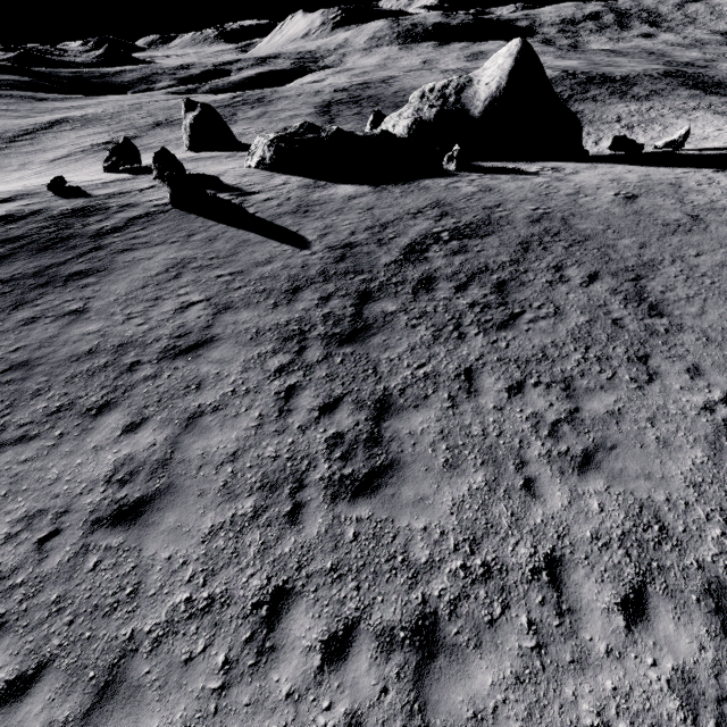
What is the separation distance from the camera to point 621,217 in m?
14.1

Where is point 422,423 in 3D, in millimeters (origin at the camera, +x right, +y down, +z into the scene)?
(1204, 1227, 7480)

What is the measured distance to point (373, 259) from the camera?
1236 cm

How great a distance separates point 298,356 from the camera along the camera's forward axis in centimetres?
904

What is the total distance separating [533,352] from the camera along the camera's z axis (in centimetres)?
884

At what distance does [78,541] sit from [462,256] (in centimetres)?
1220

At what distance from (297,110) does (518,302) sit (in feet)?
197

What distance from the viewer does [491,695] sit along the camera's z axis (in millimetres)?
4453

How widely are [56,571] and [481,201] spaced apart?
57.5 ft

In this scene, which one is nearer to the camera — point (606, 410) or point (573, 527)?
point (573, 527)

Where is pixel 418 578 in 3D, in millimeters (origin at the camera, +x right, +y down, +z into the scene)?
(822, 3211, 5422)

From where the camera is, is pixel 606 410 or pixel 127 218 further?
pixel 127 218

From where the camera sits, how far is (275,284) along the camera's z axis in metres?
11.4

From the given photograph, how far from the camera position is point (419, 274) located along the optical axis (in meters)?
11.6

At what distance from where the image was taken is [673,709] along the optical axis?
429 centimetres

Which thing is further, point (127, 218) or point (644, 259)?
point (127, 218)

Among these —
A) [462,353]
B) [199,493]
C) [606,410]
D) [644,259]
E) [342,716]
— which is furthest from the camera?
[644,259]

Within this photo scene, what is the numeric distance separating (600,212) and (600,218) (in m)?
0.59

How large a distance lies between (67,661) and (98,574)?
1.07 m

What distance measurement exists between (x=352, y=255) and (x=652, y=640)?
1154cm

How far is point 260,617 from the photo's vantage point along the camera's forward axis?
203 inches

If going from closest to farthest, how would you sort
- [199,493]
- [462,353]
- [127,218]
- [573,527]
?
[573,527], [199,493], [462,353], [127,218]

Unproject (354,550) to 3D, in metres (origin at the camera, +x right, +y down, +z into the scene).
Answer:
(-0.13, 2.95, 5.75)
